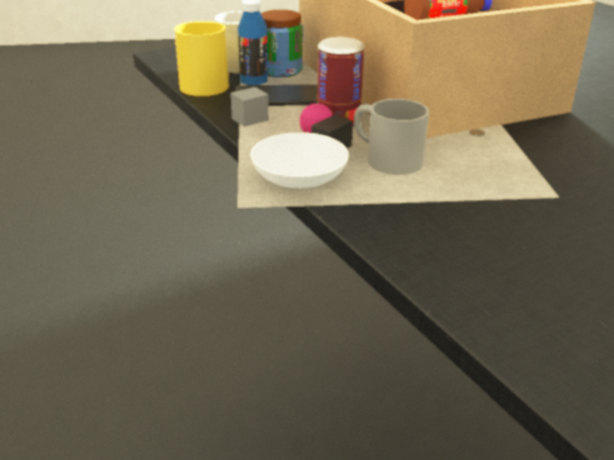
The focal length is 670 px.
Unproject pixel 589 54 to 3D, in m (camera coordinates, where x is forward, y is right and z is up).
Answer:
(1.291, 0.549, 0.341)

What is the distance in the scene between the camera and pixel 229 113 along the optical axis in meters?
1.04

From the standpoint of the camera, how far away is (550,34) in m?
0.95

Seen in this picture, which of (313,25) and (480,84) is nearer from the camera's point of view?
(480,84)

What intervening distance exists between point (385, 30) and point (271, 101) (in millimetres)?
222

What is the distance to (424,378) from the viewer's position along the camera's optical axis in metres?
1.65

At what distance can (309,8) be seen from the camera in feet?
3.81

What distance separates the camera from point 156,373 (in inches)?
65.21

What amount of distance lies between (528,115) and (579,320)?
47.3 cm

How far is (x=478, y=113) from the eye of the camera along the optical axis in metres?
0.98

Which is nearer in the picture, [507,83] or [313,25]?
[507,83]

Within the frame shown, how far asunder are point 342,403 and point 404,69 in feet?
3.03

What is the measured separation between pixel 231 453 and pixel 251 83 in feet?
2.65

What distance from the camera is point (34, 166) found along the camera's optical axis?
2569 mm

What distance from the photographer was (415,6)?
3.541 ft

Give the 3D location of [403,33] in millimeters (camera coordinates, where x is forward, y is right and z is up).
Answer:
(887, 129, 264)
